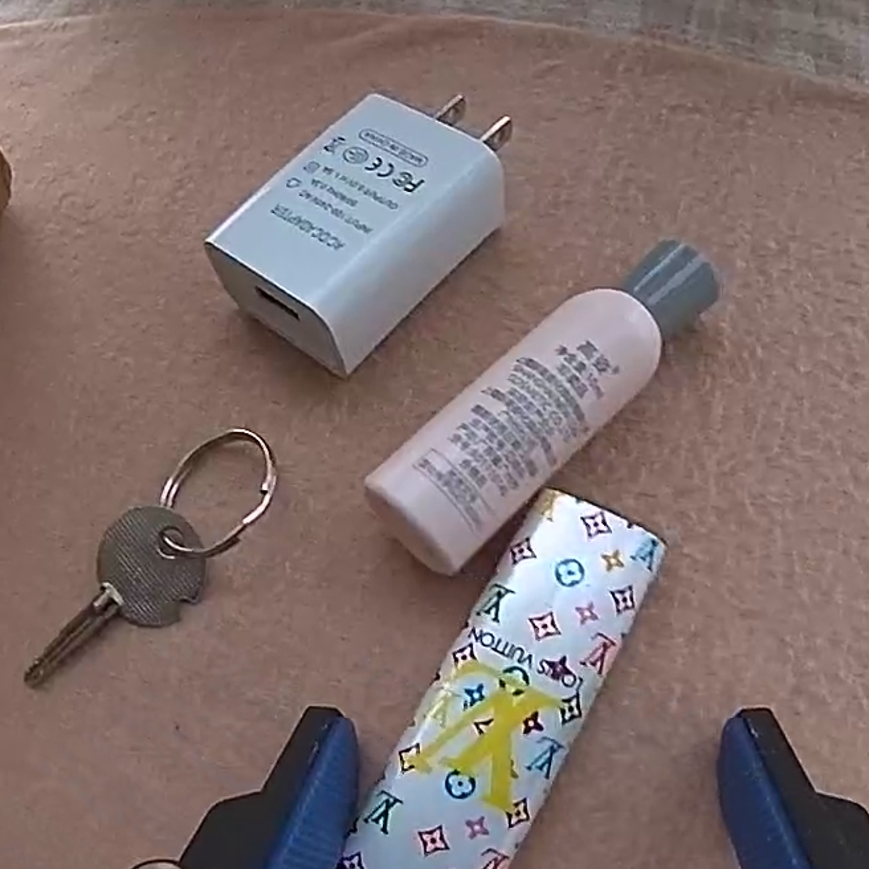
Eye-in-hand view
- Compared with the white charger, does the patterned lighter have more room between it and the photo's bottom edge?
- No.
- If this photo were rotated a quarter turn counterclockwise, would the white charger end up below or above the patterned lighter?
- Below.
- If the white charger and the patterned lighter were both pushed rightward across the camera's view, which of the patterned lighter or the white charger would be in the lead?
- The patterned lighter.
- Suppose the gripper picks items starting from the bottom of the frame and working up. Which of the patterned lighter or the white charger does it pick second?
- The white charger.
